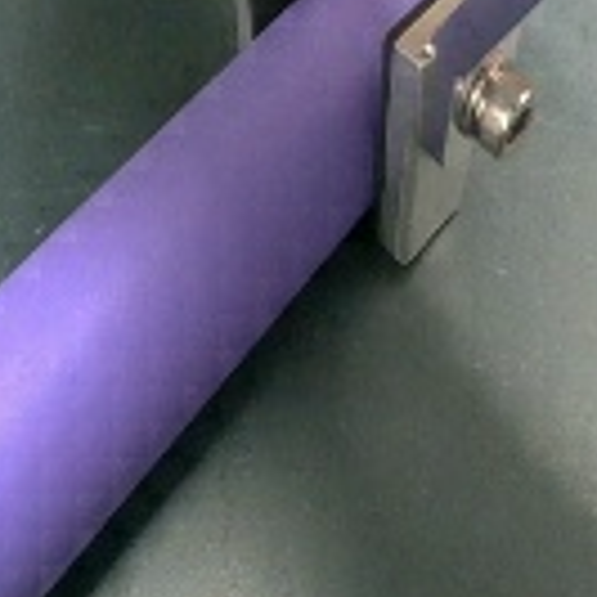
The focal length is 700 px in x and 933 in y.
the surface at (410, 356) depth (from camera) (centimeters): 13.3
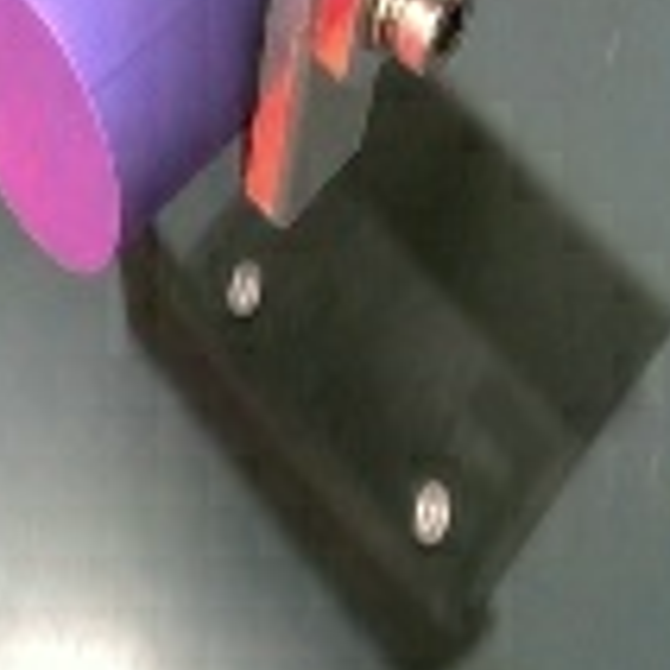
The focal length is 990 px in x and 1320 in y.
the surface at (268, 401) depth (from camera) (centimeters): 25.5
